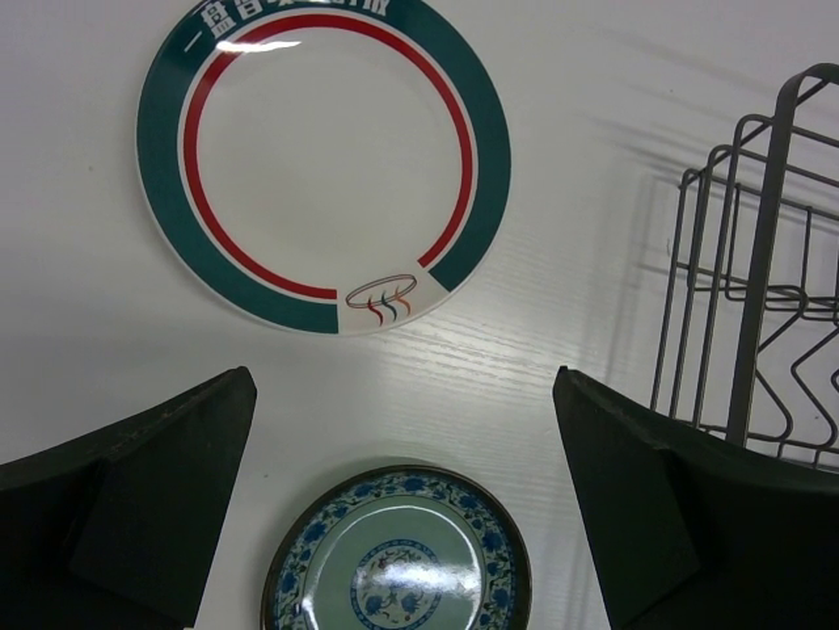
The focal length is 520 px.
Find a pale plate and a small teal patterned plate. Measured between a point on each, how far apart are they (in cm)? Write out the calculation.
Pale plate: pixel (324, 141), depth ~ 28.9 cm
Small teal patterned plate: pixel (407, 547), depth ~ 29.2 cm
Gap across the image ~ 23.5 cm
Depth gap = 29.2 - 28.9 = 0.3 cm
Total distance = sqrt(gap across the image**2 + depth gap**2) = sqrt(23.5**2 + 0.3**2) = 23.5 cm
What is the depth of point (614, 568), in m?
0.104
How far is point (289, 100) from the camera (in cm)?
28.5
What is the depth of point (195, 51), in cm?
27.0
